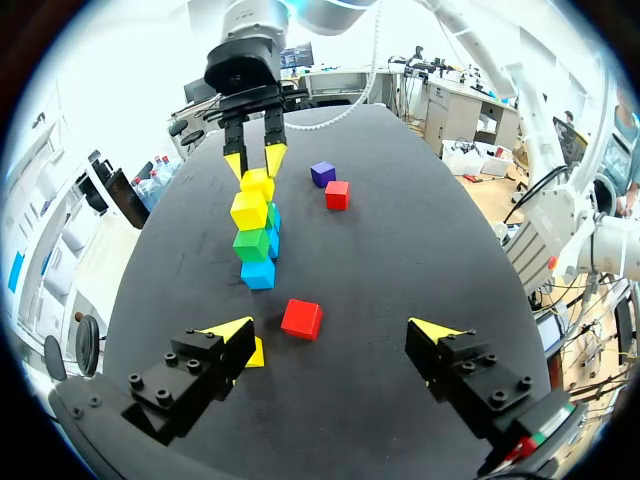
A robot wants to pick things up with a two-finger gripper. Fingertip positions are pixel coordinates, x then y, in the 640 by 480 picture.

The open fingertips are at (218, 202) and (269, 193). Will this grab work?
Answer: No

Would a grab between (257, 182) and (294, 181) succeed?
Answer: No

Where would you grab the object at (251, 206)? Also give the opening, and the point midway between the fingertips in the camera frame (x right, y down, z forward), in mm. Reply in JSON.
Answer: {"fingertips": [[234, 223], [276, 221]], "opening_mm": 54, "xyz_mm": [-85, -25, 225]}

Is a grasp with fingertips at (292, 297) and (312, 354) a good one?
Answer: Yes

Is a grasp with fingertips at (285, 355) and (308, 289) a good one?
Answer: Yes

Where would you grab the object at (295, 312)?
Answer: [[280, 317], [330, 328]]

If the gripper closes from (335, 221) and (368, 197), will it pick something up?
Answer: No

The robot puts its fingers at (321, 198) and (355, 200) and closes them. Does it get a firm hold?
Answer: Yes

